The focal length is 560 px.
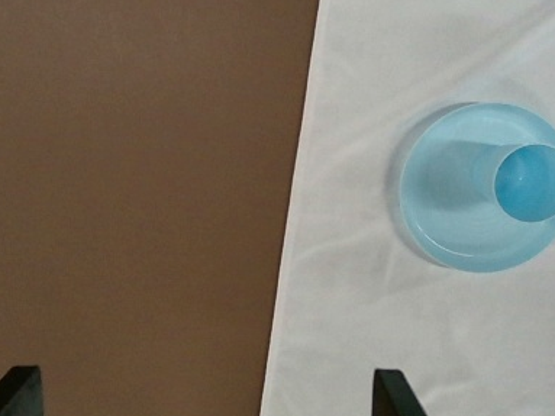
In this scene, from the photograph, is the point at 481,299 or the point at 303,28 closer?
the point at 303,28

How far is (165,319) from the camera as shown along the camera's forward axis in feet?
2.154

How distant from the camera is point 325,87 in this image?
23.65 inches

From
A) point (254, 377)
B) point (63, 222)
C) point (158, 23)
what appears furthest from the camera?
point (254, 377)

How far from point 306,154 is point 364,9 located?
16.3 centimetres

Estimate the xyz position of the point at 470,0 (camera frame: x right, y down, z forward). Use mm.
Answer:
(198, -214, 583)

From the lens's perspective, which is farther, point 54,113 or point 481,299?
point 481,299

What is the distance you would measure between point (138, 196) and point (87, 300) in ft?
0.464

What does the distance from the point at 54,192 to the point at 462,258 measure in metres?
0.464

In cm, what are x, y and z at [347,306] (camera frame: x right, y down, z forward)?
(7.9, 11.2, 65.4)

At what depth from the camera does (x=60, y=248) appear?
63.7 cm

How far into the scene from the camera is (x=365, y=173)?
62.0 centimetres

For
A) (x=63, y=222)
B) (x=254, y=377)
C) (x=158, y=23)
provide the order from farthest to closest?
(x=254, y=377) → (x=63, y=222) → (x=158, y=23)

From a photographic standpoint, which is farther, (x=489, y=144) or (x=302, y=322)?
(x=302, y=322)

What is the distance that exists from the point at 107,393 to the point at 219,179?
11.76 inches

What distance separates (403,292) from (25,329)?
44.7cm

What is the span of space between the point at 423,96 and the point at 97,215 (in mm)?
382

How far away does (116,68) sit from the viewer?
59.5 centimetres

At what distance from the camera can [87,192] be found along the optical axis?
62.3cm

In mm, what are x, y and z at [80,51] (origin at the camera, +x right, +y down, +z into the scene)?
(-214, -170, 591)

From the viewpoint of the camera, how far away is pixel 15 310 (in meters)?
0.653

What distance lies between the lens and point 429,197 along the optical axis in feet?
2.043

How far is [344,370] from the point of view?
0.671 m
